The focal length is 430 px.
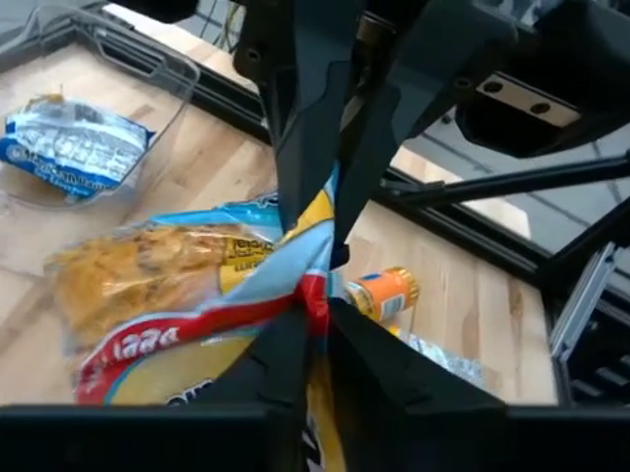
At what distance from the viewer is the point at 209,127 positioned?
0.545m

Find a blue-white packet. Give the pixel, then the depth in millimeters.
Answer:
(70, 144), 382 millimeters

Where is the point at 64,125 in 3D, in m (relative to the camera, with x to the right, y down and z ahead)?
(-0.242, -0.108, 0.390)

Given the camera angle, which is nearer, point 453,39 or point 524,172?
point 453,39

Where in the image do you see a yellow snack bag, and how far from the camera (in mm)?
[169, 283], 117 mm

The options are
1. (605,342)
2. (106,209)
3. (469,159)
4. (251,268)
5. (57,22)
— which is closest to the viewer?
(251,268)

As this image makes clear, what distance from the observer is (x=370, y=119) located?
0.120 meters

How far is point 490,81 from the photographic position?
0.154 meters

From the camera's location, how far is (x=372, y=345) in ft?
0.256

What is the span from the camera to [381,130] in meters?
0.121

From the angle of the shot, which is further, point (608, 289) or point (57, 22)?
point (608, 289)

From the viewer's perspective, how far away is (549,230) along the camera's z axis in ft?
8.475

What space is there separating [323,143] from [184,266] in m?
0.052

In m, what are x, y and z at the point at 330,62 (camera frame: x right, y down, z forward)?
(0.004, -0.047, 0.116)

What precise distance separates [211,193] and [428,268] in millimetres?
278

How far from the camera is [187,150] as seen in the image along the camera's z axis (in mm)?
501

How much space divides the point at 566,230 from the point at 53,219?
2.880m

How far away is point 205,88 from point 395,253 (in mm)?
341

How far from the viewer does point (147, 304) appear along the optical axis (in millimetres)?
115

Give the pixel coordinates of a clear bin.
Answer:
(138, 79)
